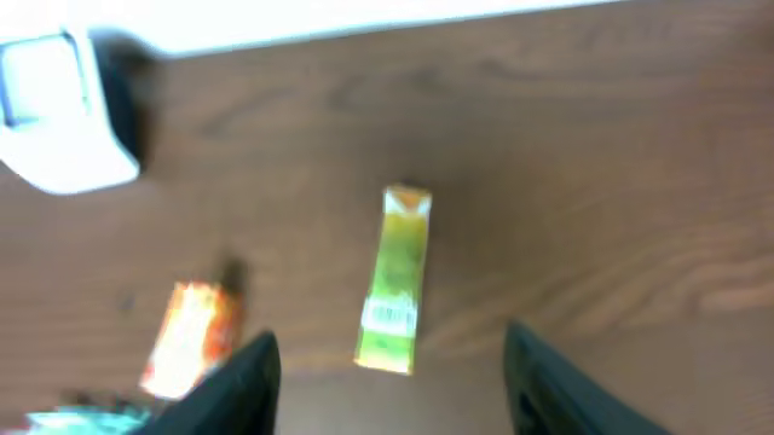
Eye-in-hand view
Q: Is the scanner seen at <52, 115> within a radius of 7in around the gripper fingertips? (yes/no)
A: no
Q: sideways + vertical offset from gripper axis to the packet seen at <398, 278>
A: right 0.4in, then down 3.5in
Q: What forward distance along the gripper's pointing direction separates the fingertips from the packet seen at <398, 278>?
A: 6.6in
